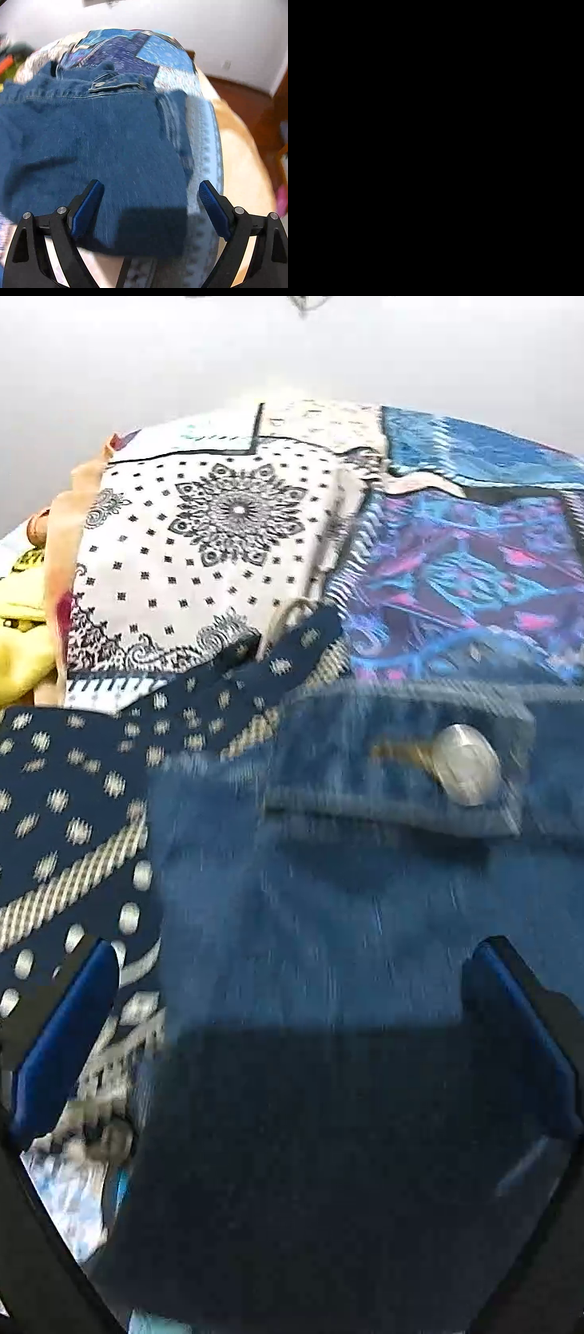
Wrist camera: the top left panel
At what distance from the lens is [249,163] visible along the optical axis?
15.2 centimetres

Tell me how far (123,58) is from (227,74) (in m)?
1.43

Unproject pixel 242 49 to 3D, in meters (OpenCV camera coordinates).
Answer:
(1.024, -1.009, 0.892)

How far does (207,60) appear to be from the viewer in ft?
3.67

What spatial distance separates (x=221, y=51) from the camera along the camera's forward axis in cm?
99.4

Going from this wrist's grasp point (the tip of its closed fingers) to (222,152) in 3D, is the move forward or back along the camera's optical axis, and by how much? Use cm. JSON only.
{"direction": "forward", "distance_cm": 3.1}

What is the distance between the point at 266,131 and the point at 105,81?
140.1cm

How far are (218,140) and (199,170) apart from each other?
0.198 ft

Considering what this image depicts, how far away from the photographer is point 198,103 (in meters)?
0.22

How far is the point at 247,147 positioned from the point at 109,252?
229mm

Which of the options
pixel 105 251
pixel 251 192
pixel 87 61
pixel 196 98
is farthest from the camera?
pixel 87 61

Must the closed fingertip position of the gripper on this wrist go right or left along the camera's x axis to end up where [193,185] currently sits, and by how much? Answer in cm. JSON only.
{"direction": "right", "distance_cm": 4.5}

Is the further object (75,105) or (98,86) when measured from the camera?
(98,86)

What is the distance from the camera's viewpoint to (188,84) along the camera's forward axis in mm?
335

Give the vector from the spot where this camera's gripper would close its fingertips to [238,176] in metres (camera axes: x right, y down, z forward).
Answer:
(0.111, 0.000, 0.010)

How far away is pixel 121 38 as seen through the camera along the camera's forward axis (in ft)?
1.21

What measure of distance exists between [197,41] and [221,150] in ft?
4.40

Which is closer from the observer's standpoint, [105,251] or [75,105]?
[105,251]

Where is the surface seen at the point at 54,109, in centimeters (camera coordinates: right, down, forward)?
(-12.5, -4.8, 15.8)

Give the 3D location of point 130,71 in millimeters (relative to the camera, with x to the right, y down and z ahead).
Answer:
(-38, -199, 338)

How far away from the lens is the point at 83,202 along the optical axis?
0.255 feet

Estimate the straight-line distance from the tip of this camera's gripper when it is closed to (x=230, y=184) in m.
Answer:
0.09

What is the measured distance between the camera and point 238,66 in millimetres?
1076

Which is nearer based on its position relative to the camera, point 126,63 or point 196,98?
point 196,98

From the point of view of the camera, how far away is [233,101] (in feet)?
3.67

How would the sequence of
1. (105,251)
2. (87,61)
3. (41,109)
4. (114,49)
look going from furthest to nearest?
(114,49) → (87,61) → (41,109) → (105,251)

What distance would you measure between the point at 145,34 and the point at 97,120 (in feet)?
1.65
